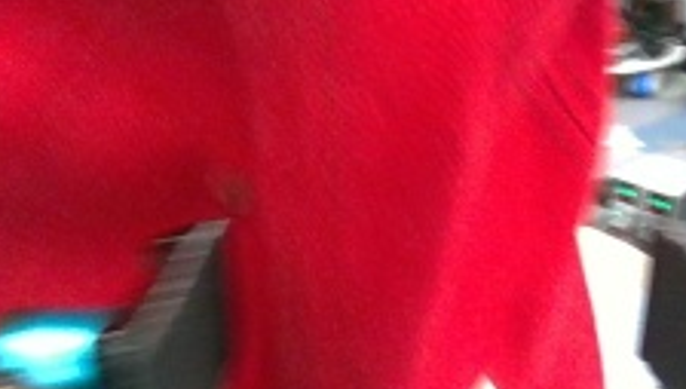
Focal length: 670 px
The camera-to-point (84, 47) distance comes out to 0.11 m.
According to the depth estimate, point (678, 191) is 1.59 m from the camera.
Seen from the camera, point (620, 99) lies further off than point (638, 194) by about 0.99 m.
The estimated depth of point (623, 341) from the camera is 0.41 m.
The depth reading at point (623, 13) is 2.99 m.
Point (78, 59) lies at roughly 0.11 m from the camera.
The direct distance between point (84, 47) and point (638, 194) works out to 1.75 m.
